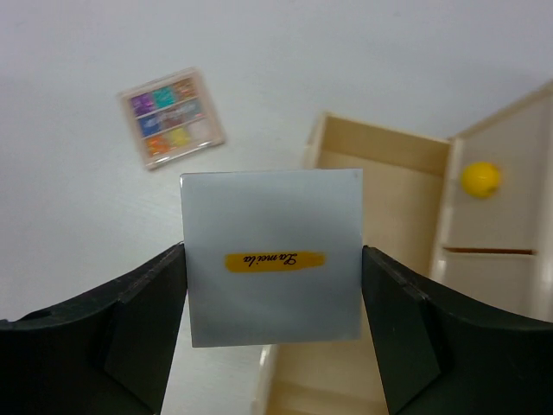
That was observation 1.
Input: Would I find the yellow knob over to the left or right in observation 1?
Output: right
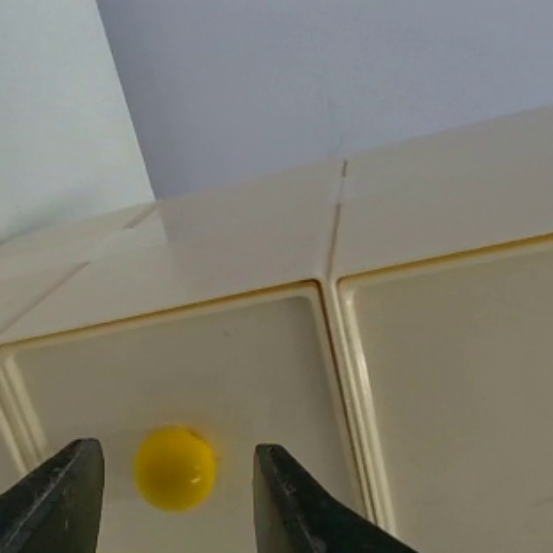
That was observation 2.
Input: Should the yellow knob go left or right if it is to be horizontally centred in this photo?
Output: right
